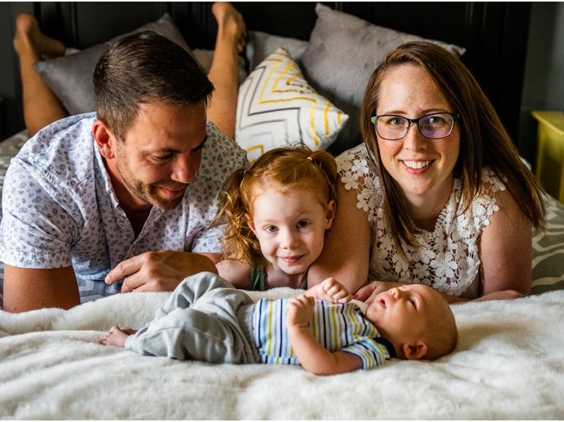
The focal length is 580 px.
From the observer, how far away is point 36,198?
1.50 m

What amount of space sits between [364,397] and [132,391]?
39cm

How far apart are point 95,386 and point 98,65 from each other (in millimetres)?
910

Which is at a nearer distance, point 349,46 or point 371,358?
point 371,358

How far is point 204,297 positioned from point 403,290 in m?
0.43

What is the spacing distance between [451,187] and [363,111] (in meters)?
0.33

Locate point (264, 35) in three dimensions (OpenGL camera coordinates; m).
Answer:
(-0.08, 0.84, -2.80)

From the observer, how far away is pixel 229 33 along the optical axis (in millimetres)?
2669

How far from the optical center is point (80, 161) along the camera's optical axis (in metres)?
1.57

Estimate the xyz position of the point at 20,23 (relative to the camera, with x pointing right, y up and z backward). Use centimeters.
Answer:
(-122, 87, -270)

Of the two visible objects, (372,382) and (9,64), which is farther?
(9,64)

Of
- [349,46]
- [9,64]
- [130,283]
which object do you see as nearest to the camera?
[130,283]

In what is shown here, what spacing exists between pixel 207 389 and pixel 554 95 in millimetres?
2869

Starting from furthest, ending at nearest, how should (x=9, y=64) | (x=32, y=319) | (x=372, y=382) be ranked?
(x=9, y=64), (x=32, y=319), (x=372, y=382)

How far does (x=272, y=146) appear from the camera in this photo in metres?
2.41

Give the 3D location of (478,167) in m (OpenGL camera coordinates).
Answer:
(0.52, 0.12, -1.55)

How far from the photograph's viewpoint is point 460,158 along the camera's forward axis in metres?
1.58

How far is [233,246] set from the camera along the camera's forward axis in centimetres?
166

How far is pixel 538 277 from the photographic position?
181cm

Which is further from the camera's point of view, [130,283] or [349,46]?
[349,46]

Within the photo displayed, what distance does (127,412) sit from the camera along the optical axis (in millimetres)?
936

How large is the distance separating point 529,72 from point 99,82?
2.47 meters

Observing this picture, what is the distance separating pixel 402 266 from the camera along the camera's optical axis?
5.38 ft
